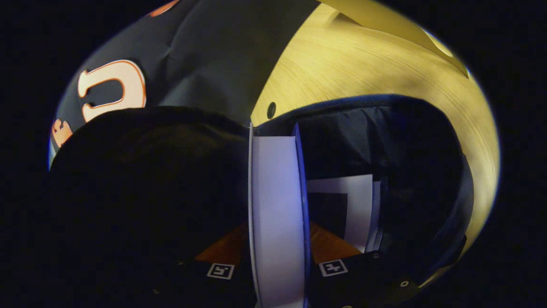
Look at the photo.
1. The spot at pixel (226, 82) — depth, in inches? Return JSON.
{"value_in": 15.5}
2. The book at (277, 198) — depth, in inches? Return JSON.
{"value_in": 3.6}
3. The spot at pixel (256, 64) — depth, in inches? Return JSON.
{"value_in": 14.8}
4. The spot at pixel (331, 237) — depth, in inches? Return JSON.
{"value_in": 3.5}
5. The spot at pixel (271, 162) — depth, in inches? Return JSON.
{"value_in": 4.0}
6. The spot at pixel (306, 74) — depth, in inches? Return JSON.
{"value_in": 11.1}
